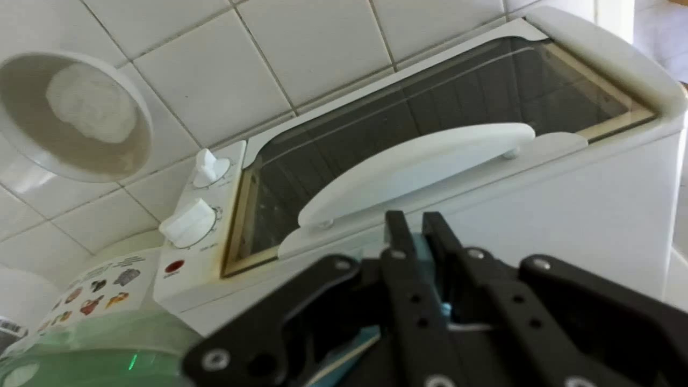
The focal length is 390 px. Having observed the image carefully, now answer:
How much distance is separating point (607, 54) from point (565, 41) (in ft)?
0.132

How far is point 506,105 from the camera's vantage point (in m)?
0.275

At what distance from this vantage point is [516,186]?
0.748ft

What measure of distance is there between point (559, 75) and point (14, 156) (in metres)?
0.526

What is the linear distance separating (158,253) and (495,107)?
0.377m

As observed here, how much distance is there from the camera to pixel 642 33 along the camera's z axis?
1.350 meters

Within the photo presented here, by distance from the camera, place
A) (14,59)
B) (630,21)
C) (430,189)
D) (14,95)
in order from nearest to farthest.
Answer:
(430,189), (14,59), (14,95), (630,21)

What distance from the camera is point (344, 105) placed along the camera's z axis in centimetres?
36.5

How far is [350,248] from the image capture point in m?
0.247

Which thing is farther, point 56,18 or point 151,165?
point 151,165

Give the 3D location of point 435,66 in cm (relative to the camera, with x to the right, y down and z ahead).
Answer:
(7.9, -11.2, 34.6)

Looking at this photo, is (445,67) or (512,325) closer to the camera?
(512,325)

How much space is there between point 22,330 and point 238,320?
1.813 ft

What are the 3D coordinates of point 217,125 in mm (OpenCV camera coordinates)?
(-135, -73, 417)

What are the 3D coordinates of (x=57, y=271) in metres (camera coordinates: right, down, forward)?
(-0.391, 0.105, 0.537)

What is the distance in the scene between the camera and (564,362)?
74 mm

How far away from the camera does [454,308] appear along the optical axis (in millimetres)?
132

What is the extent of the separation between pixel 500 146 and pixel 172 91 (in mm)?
318

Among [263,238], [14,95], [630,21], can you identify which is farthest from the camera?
[630,21]

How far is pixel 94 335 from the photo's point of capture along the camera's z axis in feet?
1.099

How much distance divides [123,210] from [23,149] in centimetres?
14.5

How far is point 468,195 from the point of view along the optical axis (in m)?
0.229

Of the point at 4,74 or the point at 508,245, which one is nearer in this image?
the point at 508,245
